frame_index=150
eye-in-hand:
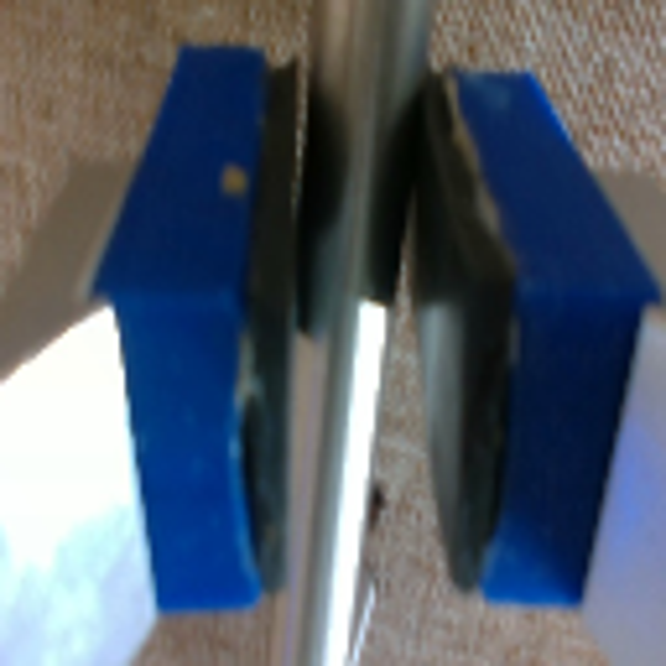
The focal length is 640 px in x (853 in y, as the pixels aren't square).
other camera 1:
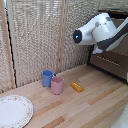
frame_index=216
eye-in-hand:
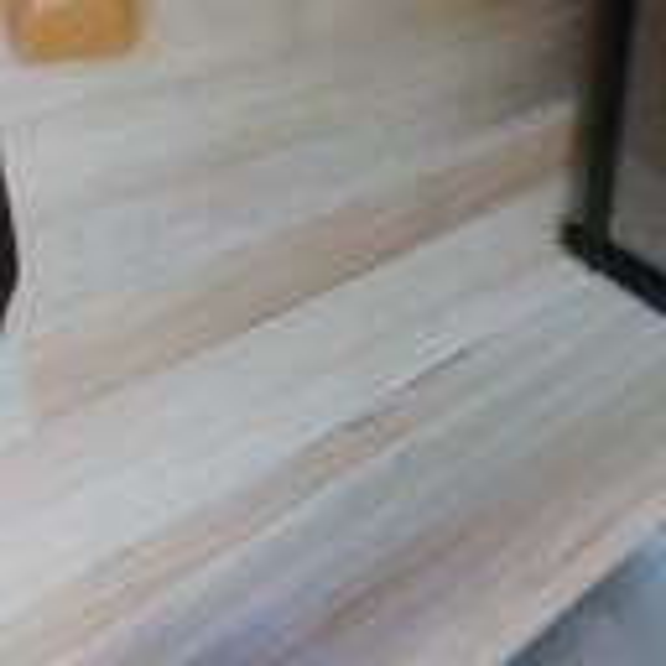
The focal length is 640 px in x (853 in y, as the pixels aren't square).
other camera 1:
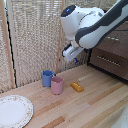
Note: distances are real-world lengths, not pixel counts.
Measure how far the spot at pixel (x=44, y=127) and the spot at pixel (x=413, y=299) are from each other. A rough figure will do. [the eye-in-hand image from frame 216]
9 in

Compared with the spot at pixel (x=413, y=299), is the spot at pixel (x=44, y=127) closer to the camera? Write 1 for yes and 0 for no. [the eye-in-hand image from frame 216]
1

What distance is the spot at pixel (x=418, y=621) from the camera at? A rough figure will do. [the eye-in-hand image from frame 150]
11 in

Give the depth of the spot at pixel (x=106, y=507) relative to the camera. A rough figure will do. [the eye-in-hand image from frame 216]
14 in

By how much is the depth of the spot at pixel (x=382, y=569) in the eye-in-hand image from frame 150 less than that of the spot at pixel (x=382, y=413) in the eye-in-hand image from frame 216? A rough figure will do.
7 in

